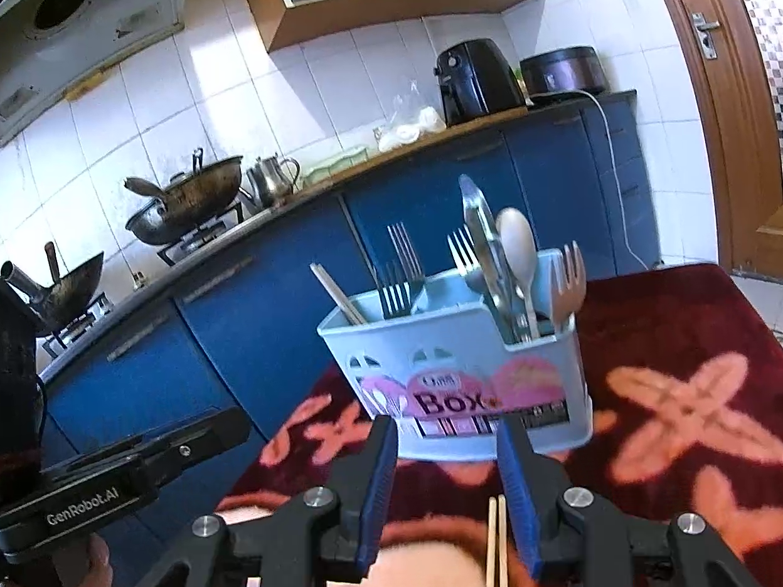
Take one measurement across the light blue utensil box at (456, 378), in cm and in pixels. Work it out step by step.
Real size: about 15.6 cm
Opposite edges: (436, 275), (473, 460)
Size in pixels = sqrt((473 - 436)^2 + (460 - 275)^2) = 189 px
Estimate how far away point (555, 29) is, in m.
1.23
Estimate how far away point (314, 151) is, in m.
1.11
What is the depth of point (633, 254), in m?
1.36
